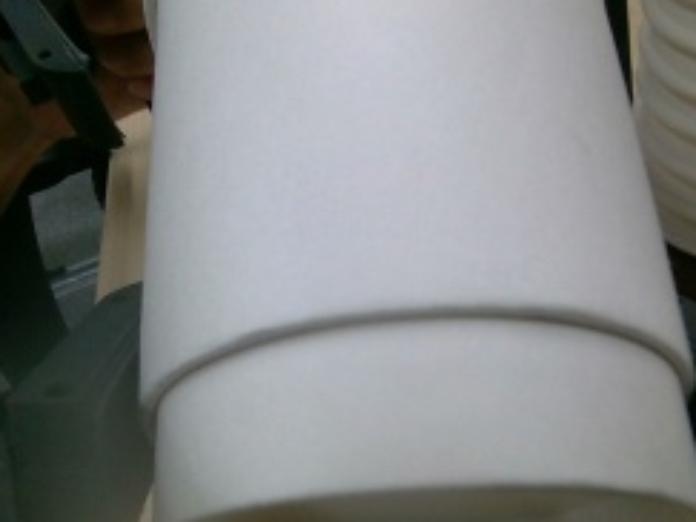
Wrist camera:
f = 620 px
- Estimate the camera's range to the cup at (399,293). I need it in centimeters.
- About 5.2 cm.
- Estimate the camera's range to point (90,368). I need it in centimeters.
- About 6.6 cm.
- Estimate the camera's range to point (101,64). I need it in centimeters.
- About 22.1 cm.
- Estimate the camera's range to point (651,73). I need it in centimeters.
- About 17.3 cm.
- Estimate the camera's range to point (121,18). I need it in centimeters.
- About 20.3 cm.
- Estimate the camera's range to point (290,448). I need it in centimeters.
- About 4.9 cm.
